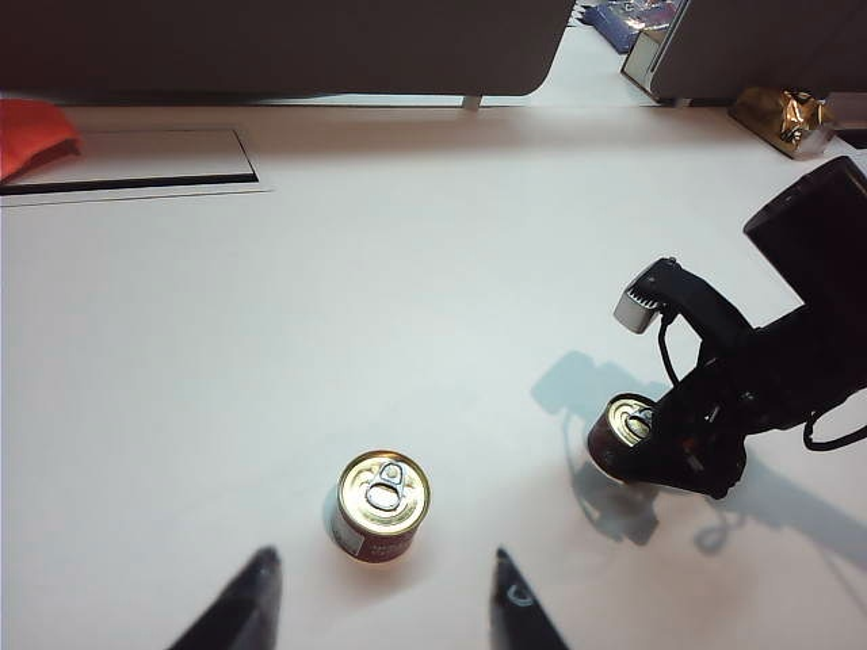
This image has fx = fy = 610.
Prompt: how far ahead along the gripper direction is the can at pixel (x=382, y=505)
A rough figure will do.
Response: 191 millimeters

Prompt: Where's the can at pixel (x=382, y=505) relative to the claw, left or right?
Response: left

